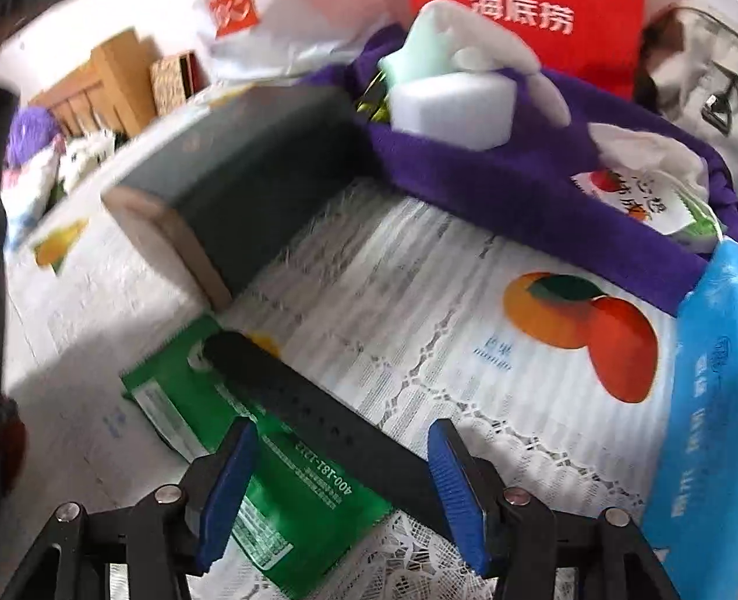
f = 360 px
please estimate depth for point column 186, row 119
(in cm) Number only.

33.4

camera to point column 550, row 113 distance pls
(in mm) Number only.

212

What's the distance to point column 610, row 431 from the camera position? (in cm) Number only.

11.2

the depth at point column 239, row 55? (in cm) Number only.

33.4

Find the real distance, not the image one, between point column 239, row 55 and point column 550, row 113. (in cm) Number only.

34.2

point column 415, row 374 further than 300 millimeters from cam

No

